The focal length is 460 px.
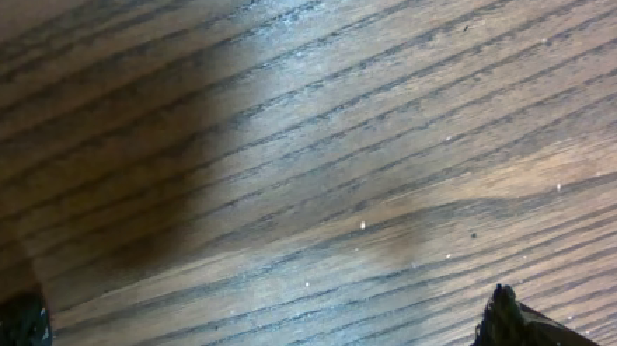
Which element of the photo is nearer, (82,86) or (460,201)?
(82,86)

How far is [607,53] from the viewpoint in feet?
0.39

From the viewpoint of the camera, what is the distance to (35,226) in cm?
9.0

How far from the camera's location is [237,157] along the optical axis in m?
0.10

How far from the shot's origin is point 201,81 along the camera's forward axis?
0.302ft

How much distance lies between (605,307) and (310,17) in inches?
4.82

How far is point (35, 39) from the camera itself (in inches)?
3.20

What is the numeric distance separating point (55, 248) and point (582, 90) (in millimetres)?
130

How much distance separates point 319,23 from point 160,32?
3.3 cm

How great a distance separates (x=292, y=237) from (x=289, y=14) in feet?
0.16

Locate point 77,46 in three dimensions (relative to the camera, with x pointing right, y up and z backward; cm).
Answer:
(-4.5, 2.4, -8.4)

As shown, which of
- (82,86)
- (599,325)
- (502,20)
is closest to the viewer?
(82,86)

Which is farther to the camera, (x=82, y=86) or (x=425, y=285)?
(x=425, y=285)

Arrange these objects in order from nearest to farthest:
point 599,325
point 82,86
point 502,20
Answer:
1. point 82,86
2. point 502,20
3. point 599,325

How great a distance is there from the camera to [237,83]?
0.09m

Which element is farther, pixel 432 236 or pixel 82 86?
pixel 432 236

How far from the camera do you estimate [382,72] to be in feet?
0.34

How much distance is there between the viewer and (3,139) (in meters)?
0.08

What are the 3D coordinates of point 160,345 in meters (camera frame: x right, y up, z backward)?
(-0.035, -0.040, -0.105)

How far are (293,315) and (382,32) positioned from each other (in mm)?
70

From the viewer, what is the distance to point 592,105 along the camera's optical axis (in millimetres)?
121

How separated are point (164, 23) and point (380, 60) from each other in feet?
0.15

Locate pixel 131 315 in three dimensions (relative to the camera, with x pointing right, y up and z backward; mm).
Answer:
(-40, -32, -101)
